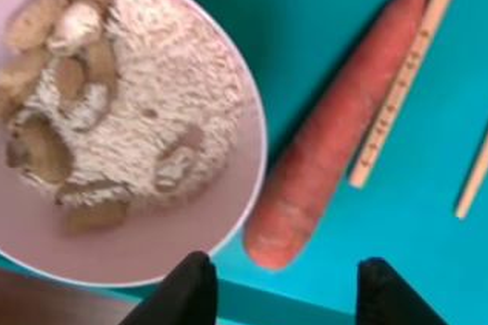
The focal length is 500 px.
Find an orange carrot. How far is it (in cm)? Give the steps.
Location: (302, 184)
Edges: (312, 110), (360, 136)
Span in the image = √((360 − 312)² + (136 − 110)²) = 55 px
Actual span ≈ 2.1 cm
Distance = focal length × actual span / span in the image = 500 × 2.1 / 55 = 19.1 cm
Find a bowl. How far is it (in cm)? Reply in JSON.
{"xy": [123, 256], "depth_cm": 19.3}
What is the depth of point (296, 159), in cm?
19.7
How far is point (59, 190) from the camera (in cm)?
19.7
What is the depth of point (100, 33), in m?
0.185
